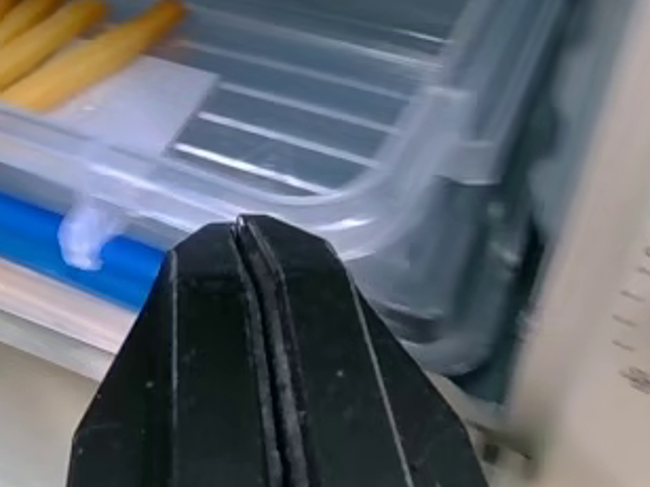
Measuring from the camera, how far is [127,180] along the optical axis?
5.10 inches

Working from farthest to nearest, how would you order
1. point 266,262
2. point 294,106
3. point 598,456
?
point 294,106 > point 598,456 > point 266,262

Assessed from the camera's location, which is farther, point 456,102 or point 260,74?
point 260,74

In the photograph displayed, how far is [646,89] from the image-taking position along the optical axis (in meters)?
0.106

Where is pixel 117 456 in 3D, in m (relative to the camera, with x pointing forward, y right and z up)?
(0.062, -0.016, -0.016)

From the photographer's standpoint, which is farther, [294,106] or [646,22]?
[294,106]

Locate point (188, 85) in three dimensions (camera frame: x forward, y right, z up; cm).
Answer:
(24.9, -4.1, 4.8)

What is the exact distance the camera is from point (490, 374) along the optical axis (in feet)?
0.492

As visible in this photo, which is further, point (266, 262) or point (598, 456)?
point (598, 456)

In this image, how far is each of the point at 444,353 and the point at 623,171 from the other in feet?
0.161

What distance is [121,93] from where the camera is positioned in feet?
0.800

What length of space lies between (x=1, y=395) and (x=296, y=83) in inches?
4.88

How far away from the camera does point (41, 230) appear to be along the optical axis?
149 millimetres

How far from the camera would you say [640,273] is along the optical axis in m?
0.121

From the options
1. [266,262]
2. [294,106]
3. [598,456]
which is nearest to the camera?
[266,262]

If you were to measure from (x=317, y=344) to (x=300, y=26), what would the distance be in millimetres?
215

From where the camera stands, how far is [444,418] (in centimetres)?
6.9

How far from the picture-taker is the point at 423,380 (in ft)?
0.233

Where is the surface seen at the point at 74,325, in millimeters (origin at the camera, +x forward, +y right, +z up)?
(173, -53, -18)

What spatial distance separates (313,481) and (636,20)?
0.071 metres

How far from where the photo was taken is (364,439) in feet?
0.208

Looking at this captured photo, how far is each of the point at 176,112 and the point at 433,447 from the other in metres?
0.190
